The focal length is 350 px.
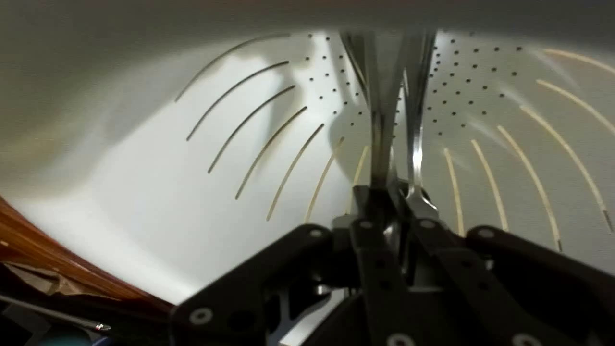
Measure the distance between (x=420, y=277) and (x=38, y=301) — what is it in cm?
25.2

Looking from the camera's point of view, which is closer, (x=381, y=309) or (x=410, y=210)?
(x=381, y=309)

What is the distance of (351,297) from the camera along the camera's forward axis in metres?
0.093

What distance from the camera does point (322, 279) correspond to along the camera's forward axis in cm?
12.2

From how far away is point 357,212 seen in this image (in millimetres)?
147

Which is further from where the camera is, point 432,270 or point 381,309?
point 432,270

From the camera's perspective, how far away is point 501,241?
0.115m

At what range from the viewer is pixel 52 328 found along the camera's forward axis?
262 mm

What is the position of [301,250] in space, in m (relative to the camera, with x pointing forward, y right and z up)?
(0.110, -0.003, -0.024)

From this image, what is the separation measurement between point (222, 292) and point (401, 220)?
0.075 metres

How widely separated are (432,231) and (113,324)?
0.771 ft

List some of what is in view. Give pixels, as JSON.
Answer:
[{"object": "fork", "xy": [416, 158]}, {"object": "spoon", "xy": [381, 144]}]

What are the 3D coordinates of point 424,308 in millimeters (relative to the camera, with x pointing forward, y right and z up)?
(89, 29, -34)

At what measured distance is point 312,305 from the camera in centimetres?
11.9

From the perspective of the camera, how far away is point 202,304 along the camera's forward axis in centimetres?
8.7

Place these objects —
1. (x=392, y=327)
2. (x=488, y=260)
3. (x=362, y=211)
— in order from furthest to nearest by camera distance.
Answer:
(x=362, y=211) > (x=488, y=260) > (x=392, y=327)

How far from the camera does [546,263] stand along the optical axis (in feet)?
0.340

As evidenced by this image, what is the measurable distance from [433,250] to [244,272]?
57 millimetres
